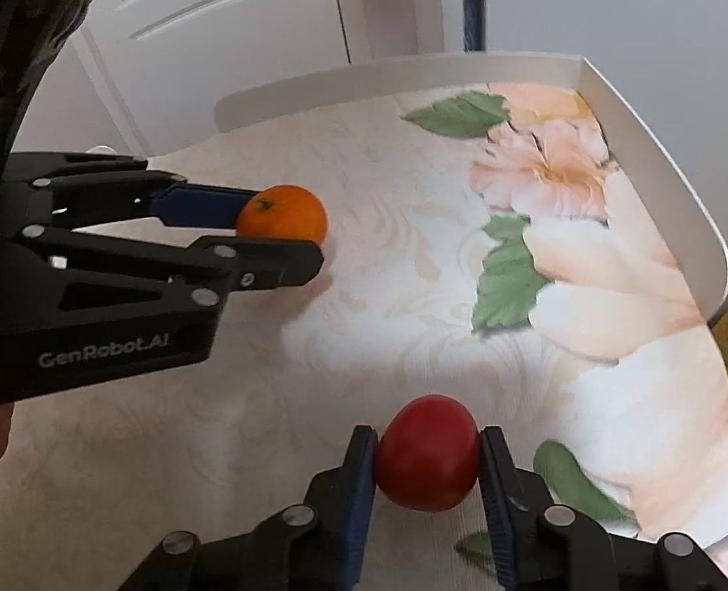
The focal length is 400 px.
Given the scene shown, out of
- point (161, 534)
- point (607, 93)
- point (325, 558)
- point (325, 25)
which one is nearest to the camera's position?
point (325, 558)

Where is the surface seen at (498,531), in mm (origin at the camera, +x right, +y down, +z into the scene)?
(28, 50, 72)

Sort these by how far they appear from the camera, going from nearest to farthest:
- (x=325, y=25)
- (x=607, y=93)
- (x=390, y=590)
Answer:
(x=390, y=590) < (x=607, y=93) < (x=325, y=25)

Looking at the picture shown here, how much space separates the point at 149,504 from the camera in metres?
0.136

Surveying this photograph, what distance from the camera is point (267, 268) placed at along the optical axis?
0.120 m

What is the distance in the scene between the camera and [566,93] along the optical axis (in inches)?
9.08

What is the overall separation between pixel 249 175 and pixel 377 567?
223 millimetres

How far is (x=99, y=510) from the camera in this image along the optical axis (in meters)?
0.139

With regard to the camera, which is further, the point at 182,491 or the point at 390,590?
the point at 182,491

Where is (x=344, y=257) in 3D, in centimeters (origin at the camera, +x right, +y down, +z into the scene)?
(-0.9, -1.7, 18.6)

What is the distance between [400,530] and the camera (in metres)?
0.113

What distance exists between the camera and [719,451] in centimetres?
9.5

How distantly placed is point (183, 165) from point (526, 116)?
0.792 ft

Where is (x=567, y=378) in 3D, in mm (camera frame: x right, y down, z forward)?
(72, 29, 130)

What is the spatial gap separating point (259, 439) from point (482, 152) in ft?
0.614

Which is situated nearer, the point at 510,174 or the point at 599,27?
the point at 510,174

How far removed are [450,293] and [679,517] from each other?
0.124 meters

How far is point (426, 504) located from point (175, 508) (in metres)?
0.104

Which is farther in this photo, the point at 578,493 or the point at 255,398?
the point at 255,398

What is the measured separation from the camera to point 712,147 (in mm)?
315

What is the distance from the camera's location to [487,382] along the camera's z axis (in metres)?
0.137

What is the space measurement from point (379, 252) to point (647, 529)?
0.157m

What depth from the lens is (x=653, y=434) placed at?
10.8cm
